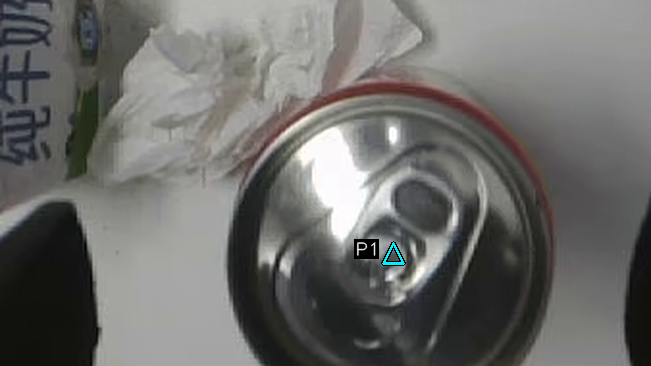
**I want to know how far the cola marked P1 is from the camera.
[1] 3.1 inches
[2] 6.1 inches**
2

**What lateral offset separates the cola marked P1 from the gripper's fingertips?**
0.2 inches to the right

